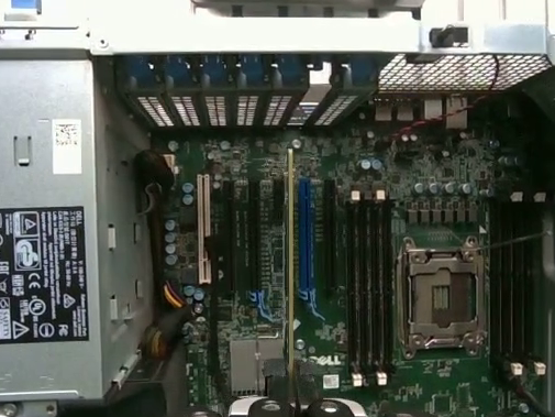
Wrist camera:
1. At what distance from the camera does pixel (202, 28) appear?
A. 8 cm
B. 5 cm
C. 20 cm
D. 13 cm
C. 20 cm
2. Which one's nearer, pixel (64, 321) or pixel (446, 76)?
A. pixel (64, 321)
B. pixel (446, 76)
A. pixel (64, 321)
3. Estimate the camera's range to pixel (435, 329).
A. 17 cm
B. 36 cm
B. 36 cm
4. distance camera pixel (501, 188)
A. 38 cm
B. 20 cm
A. 38 cm
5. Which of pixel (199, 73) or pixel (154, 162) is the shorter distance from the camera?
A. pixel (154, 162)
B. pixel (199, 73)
B. pixel (199, 73)
